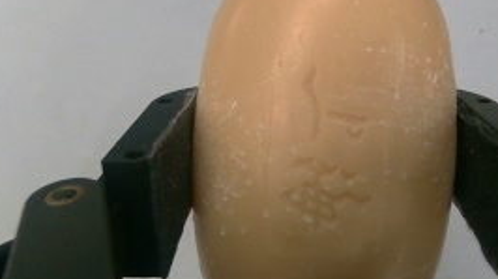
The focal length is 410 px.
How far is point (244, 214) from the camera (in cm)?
8.2
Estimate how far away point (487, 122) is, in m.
0.086
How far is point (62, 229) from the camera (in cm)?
6.4
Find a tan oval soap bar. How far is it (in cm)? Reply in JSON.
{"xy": [324, 118], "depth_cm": 7.9}
